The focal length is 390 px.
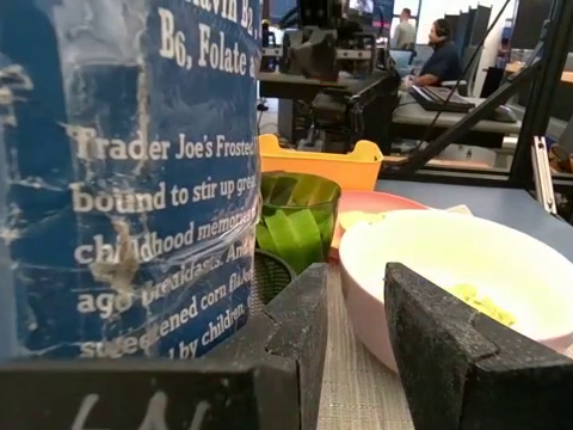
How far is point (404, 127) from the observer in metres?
1.007

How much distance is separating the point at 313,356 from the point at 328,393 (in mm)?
207

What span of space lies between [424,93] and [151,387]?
1294 mm

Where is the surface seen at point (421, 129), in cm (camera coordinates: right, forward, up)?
(36.0, 99.4, 22.6)

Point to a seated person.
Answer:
(438, 54)

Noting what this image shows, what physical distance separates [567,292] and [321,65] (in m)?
0.410

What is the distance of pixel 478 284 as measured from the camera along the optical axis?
1.138 ft

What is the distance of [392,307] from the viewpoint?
0.096 m

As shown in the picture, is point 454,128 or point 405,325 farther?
point 454,128

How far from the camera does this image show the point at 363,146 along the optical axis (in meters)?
0.669

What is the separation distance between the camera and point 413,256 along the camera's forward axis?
370mm

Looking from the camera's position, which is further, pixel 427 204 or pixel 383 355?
pixel 427 204

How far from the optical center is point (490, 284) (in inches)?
13.29

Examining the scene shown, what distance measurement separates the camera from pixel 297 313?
75 mm

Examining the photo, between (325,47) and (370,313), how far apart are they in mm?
394

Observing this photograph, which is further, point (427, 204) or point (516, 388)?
point (427, 204)

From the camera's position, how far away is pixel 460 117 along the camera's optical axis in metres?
1.009

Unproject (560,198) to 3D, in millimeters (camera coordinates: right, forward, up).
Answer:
(523, 687, 31)
